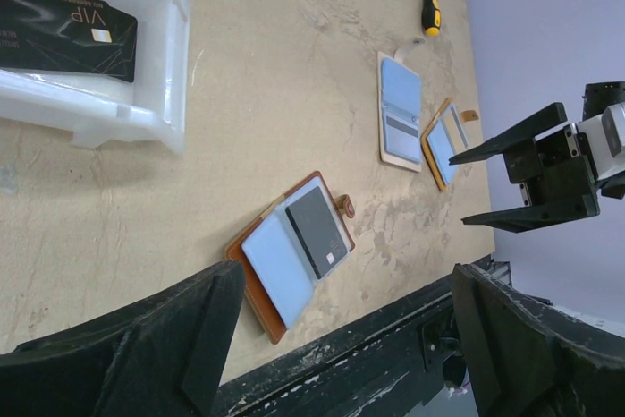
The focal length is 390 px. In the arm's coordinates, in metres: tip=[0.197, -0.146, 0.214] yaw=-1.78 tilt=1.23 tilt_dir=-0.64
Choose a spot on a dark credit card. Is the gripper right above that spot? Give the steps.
Dark credit card: at (54, 29)
Where the gripper would land: (136, 271)
Offset right in the picture ≈ -0.069 m
Offset up in the picture ≈ 0.153 m
Picture right, in the arm's axes = (cos(yaw), sin(yaw)) = (cos(-1.78), sin(-1.78)) = (-0.208, -0.978)
Picture up, in the arm's axes = (-sin(yaw), cos(yaw)) = (0.978, -0.208)
Move = offset right × picture right + offset up × picture up = -0.069 × (-0.208, -0.978) + 0.153 × (0.978, -0.208) = (0.164, 0.036) m
Target = tip + move = (0.197, -0.146) + (0.164, 0.036) = (0.361, -0.110) m
Length of the move = √(0.164² + 0.036²) = 0.168 m
Lined up (within 0.02 m)? 0.168 ≥ 0.02, so no
